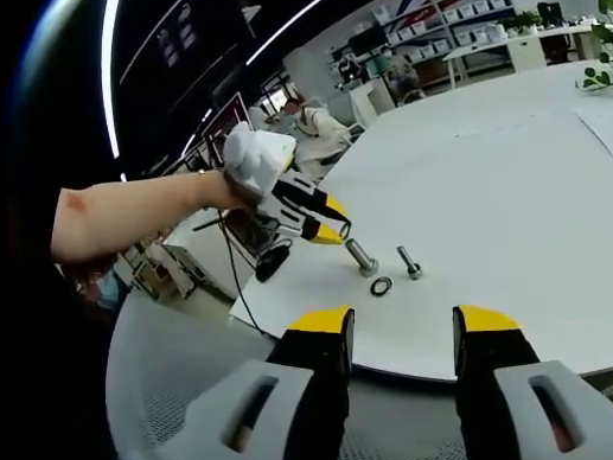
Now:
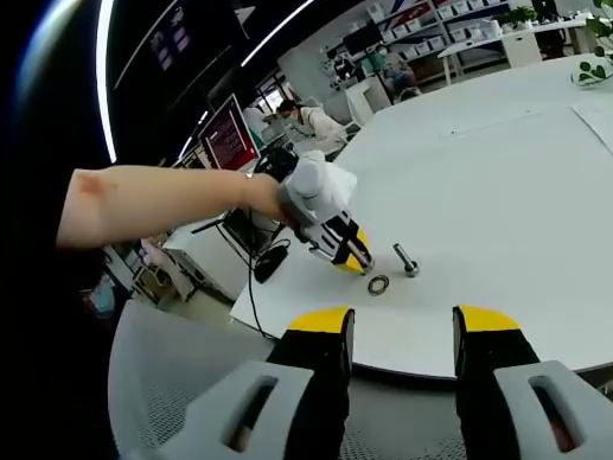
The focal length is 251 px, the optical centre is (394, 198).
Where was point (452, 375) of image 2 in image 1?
[452, 376]
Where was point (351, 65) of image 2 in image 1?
[356, 67]
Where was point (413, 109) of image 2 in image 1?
[417, 112]
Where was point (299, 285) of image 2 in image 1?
[301, 285]
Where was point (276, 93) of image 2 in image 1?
[280, 92]
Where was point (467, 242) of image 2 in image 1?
[470, 245]
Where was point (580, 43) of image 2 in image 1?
[585, 49]
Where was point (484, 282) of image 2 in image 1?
[486, 286]
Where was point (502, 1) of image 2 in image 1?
[507, 6]
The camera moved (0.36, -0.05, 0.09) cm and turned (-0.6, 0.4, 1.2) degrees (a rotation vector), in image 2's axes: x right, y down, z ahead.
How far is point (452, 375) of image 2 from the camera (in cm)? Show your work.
In image 1: (452, 376)
Lens distortion: too large to triangulate
Depth by eye ≈ 21.0 cm
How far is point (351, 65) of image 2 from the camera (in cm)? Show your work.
In image 1: (356, 67)
Lens distortion: too large to triangulate
Depth by eye ≈ 403.7 cm
